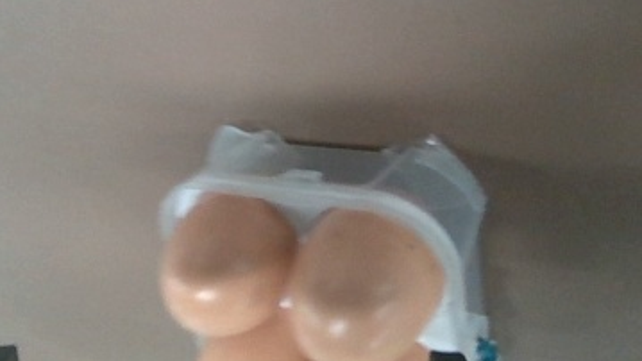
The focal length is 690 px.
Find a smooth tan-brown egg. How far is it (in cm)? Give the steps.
Location: (365, 286)
Opposite edges: (298, 254), (417, 334)
Span in pixels = √((417 − 298)² + (334 − 254)²) = 143 px
Physical span ≈ 3.9 cm
Depth = focal length × physical span ÷ span in pixels = 690 × 3.9 ÷ 143 = 18.8 cm
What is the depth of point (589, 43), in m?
0.176
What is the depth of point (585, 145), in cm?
18.8
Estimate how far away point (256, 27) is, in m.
0.224
